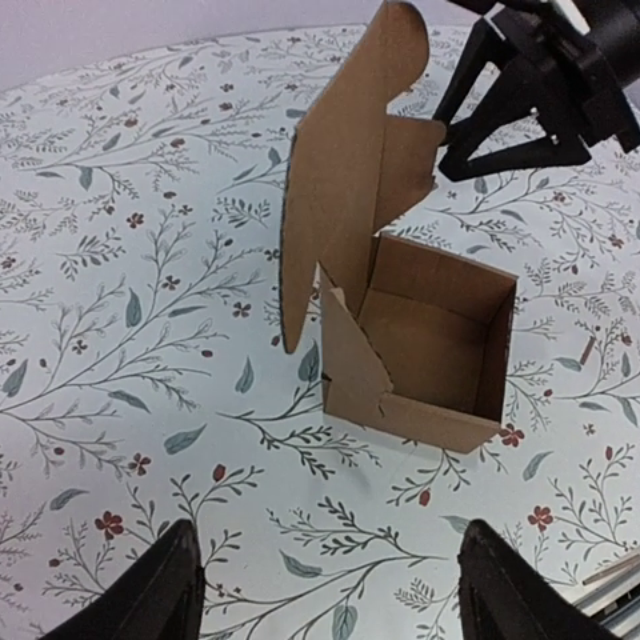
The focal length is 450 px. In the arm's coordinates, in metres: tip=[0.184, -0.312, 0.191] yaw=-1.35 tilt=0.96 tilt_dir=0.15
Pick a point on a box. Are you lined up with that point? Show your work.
Box: pixel (415, 314)
Going straight down, the gripper lands at: (301, 550)
Offset right in the image ~ 0.079 m
Offset up in the image ~ 0.167 m
Image right, in the arm's axes = (cos(yaw), sin(yaw)) = (cos(-1.35), sin(-1.35)) = (0.219, -0.976)
Image up, in the arm's axes = (-sin(yaw), cos(yaw)) = (0.976, 0.219)
Move = offset right * image right + offset up * image up = 0.079 * (0.219, -0.976) + 0.167 * (0.976, 0.219) = (0.180, -0.041) m
Target = tip + move = (0.184, -0.312) + (0.180, -0.041) = (0.364, -0.353) m
Length of the move = sqrt(0.180**2 + (-0.041)**2) = 0.185 m
Lined up (within 0.02 m)? 0.185 >= 0.02, so no
